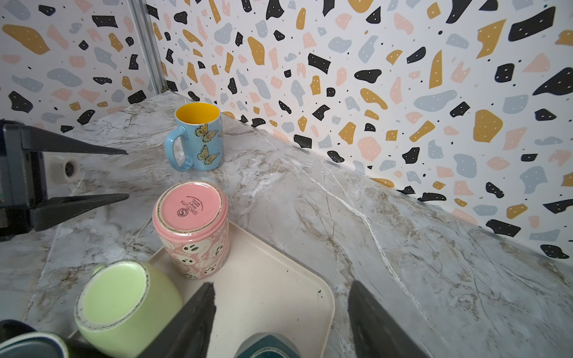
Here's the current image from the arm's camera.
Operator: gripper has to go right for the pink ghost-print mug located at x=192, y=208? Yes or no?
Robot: No
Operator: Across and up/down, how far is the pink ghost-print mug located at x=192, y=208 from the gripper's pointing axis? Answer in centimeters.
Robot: Left: 10.9 cm and down: 5.7 cm
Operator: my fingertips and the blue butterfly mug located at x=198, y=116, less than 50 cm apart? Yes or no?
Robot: Yes
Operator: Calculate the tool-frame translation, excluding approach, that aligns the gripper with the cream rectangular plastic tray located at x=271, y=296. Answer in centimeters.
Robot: Left: 1.3 cm and down: 19.5 cm
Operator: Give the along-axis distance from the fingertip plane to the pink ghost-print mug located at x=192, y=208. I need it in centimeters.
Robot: 14.7 cm
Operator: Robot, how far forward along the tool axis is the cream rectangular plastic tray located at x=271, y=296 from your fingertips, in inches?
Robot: 5.1 in
